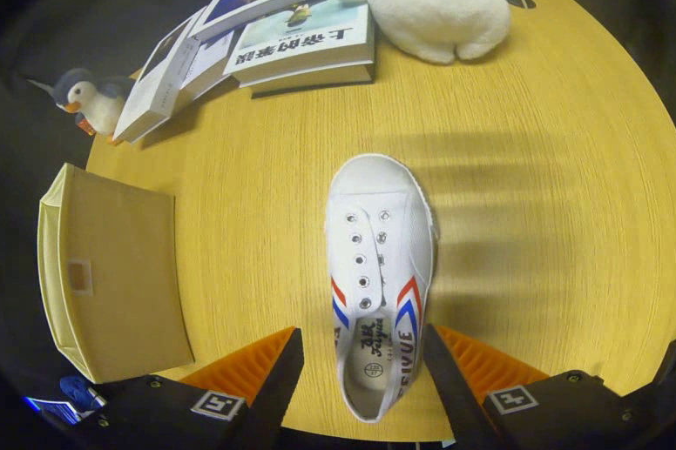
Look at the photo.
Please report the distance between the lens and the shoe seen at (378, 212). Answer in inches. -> roughly 8.5 in
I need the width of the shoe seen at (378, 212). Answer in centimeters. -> roughly 7.5 cm
